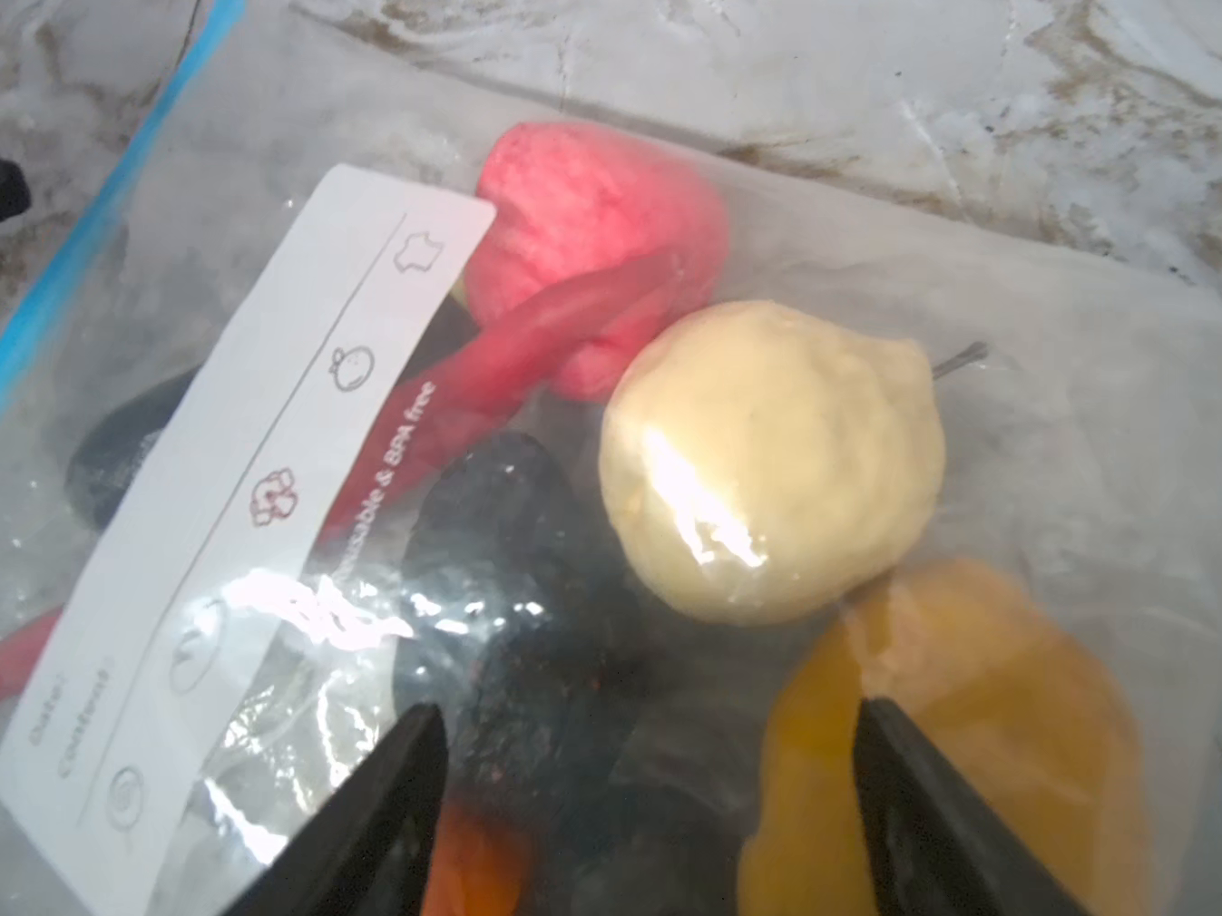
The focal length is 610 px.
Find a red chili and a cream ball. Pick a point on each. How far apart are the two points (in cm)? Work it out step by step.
Red chili: pixel (549, 329), depth ≈ 12.4 cm
Cream ball: pixel (767, 461), depth ≈ 11.1 cm
Difference in the image plane ≈ 4.8 cm
Depth difference = 12.4 - 11.1 = 1.3 cm
Straight-line distance = √(difference in the image plane² + depth difference²) = √(4.8² + 1.3²) = 5.0 cm
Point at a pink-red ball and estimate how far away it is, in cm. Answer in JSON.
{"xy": [596, 225], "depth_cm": 13.4}
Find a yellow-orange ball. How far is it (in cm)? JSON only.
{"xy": [982, 715], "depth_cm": 10.1}
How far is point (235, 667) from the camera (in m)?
0.111
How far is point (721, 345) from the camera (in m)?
0.120
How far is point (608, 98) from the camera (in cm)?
22.2
